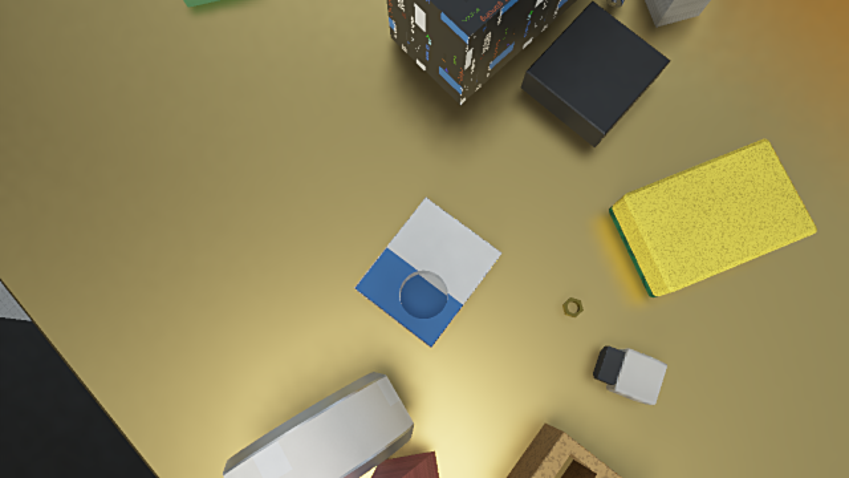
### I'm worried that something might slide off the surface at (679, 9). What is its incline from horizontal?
~90°

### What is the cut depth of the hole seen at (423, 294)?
~1.2 centimetres

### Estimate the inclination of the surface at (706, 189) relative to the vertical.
~90°

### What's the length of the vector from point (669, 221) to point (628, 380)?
~8.5 centimetres

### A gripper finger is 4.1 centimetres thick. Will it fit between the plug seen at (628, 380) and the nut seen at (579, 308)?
no

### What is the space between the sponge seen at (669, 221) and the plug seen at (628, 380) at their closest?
~3.3 centimetres

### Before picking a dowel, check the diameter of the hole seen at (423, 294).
~2.6 centimetres

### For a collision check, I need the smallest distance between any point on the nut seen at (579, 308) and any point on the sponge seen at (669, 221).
~3.7 centimetres

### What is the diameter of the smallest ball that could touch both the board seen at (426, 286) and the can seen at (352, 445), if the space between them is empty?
~2.9 centimetres

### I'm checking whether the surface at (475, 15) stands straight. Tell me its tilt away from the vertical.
~90°

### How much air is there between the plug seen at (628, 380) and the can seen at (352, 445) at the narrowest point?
~10.0 centimetres

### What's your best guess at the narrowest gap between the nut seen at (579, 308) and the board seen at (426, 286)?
~4.4 centimetres

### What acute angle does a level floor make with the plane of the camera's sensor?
~12°

